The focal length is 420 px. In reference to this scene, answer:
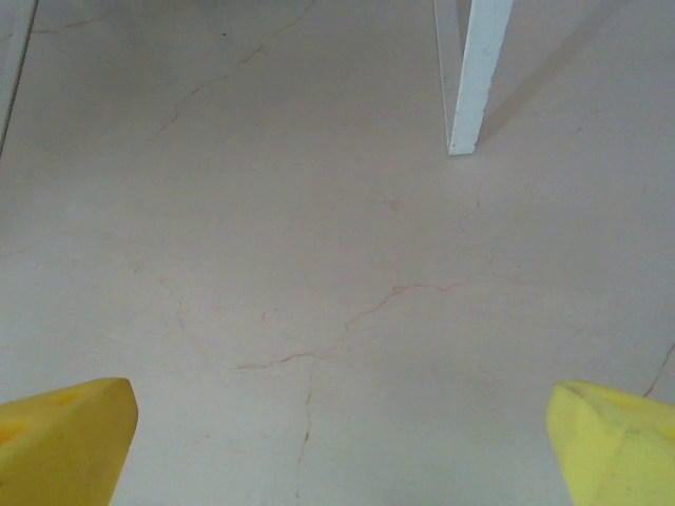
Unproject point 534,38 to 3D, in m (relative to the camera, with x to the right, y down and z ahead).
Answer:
(0.104, -0.112, 0.215)

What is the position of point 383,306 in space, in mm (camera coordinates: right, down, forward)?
(22, 24, 189)

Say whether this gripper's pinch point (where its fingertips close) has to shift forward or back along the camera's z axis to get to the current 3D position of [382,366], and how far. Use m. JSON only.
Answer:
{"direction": "forward", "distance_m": 0.088}

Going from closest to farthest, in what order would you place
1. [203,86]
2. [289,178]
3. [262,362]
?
[262,362]
[289,178]
[203,86]

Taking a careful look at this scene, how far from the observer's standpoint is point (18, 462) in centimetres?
6.3

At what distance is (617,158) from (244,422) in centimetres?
20.9

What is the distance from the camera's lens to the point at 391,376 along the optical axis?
180 millimetres

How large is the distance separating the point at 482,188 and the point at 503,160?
0.018 meters

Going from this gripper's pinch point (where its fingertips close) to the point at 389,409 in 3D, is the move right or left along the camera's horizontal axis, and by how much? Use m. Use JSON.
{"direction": "right", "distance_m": 0.022}

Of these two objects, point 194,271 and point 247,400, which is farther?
point 194,271

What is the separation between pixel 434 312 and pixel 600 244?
0.259 ft

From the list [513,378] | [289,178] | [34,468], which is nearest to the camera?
[34,468]

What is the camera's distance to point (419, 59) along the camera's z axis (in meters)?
0.224

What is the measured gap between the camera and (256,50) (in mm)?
246

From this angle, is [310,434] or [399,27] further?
[399,27]

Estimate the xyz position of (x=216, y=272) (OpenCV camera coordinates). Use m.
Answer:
(-0.060, 0.010, 0.209)

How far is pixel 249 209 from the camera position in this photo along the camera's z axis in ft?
0.708

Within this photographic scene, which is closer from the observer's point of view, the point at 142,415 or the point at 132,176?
the point at 142,415

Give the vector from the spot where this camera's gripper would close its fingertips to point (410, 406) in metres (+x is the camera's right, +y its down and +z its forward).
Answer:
(0.031, 0.032, 0.082)

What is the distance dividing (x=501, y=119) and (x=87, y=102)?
0.246 m

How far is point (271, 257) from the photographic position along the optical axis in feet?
0.676

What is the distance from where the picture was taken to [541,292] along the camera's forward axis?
0.588ft

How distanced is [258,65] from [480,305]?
0.181 m

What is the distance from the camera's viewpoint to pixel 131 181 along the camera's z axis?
234 millimetres

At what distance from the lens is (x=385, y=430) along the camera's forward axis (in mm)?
175

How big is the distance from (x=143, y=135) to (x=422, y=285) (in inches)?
7.14

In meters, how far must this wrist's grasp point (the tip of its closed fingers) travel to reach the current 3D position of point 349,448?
0.095
